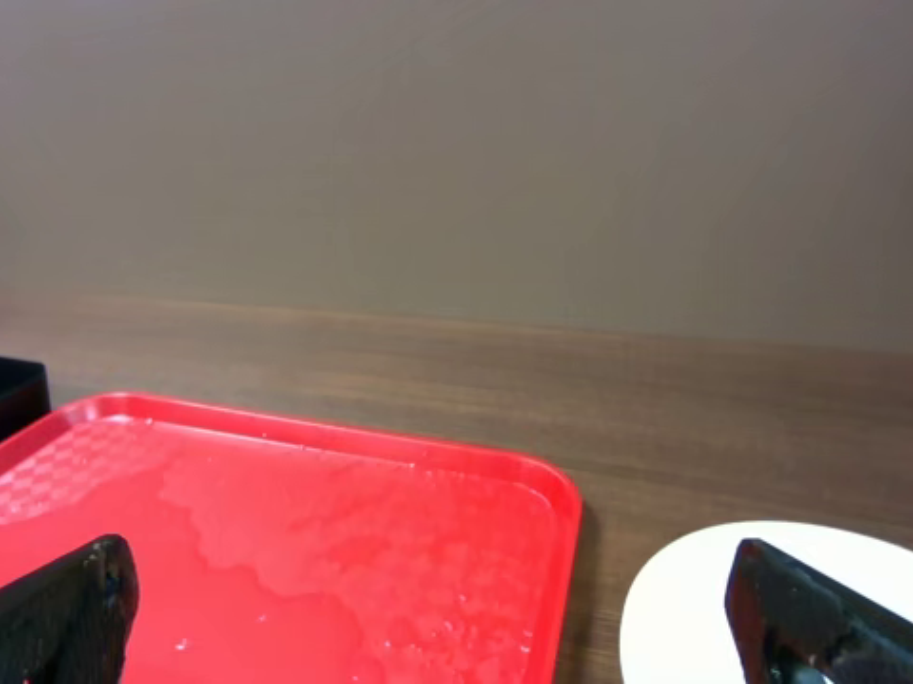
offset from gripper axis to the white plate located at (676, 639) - Right by 11 cm and down by 17 cm.
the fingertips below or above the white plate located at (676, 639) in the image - Above.
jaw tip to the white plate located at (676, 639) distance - 24 cm.
